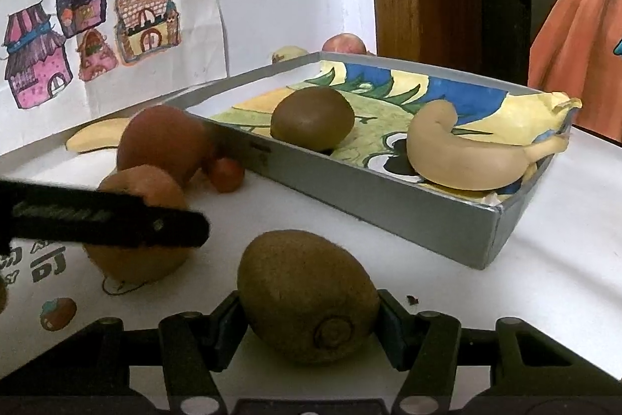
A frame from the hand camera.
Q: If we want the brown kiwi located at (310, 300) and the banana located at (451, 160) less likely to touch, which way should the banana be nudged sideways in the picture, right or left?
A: right
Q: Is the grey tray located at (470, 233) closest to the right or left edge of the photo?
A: right
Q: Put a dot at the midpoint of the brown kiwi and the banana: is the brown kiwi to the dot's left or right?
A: left
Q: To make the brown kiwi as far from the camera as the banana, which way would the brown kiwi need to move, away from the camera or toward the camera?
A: away from the camera
